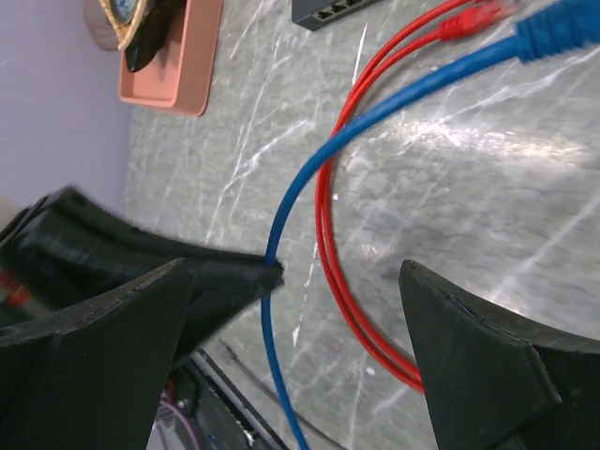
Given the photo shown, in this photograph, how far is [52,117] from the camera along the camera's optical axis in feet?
1.99

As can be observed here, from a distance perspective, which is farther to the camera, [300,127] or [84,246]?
[300,127]

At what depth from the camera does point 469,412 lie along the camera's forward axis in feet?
0.28

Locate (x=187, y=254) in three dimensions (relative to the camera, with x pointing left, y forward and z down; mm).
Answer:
(64, 196, 17)

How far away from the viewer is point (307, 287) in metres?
0.34

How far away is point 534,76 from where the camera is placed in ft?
0.67

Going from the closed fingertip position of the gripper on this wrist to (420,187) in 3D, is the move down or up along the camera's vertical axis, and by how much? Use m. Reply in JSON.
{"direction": "up", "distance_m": 0.043}

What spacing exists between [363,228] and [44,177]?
60.2 cm

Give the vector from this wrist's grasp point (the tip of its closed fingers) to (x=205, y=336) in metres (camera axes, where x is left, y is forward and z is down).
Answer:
(0.051, 0.054, 0.044)

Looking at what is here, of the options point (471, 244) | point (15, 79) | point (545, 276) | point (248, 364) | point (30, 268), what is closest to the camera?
point (30, 268)

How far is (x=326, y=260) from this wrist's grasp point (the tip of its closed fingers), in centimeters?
16.6

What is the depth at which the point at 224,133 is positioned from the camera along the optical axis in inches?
17.16

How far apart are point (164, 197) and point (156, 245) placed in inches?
15.67

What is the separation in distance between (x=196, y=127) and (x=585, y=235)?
434 mm

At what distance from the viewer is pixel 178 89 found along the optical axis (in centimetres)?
43.6

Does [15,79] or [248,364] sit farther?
[15,79]

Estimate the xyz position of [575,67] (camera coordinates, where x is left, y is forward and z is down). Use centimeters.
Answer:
(-14.0, 19.1, -8.1)

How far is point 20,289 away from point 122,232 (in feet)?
0.17

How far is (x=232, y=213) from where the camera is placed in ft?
1.40

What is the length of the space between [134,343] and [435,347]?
8.6cm

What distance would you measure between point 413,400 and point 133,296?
0.23 meters

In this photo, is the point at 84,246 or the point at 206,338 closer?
the point at 84,246

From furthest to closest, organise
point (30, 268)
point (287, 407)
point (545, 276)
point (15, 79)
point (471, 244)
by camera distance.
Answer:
point (15, 79) → point (287, 407) → point (471, 244) → point (545, 276) → point (30, 268)

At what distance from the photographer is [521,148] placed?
20.9cm

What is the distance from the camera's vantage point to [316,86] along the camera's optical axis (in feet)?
1.07

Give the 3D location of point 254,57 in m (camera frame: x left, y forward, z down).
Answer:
(0.056, 0.390, -0.176)

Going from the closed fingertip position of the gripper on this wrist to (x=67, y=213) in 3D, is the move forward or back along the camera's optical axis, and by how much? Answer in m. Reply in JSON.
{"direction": "forward", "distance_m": 0.024}
